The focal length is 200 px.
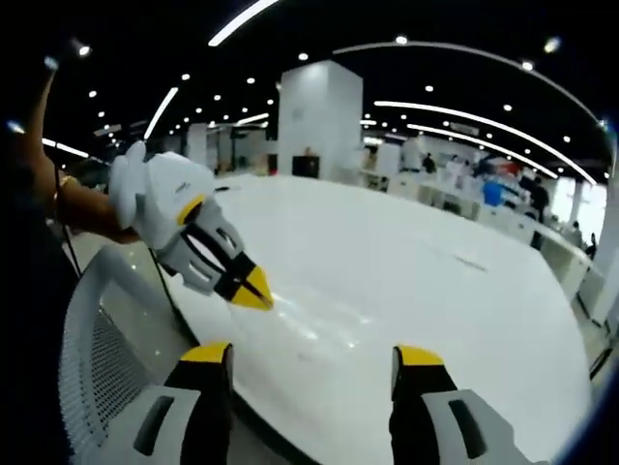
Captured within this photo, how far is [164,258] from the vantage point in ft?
0.493

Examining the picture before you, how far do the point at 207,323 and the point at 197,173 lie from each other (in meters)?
0.234

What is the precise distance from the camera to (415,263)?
18.02 inches

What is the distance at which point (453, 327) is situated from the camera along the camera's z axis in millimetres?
268

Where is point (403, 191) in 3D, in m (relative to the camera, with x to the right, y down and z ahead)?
(1.116, -0.684, 2.219)

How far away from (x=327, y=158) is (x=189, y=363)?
9.719 feet

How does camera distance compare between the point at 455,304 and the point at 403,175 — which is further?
the point at 403,175

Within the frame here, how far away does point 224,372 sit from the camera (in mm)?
77

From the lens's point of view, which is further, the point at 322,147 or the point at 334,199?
the point at 322,147

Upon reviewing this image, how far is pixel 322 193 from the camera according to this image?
1.061 metres

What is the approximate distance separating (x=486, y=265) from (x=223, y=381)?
0.685 meters

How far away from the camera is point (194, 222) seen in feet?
0.564

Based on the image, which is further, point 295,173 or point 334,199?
point 295,173

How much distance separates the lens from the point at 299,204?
2.759 feet

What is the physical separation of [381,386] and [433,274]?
31.5 centimetres

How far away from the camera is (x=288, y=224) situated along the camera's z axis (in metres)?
0.637

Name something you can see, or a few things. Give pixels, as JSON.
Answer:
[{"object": "mesh chair", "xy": [97, 349]}]

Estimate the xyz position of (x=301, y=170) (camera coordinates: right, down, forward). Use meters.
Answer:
(-0.135, -1.072, 2.703)
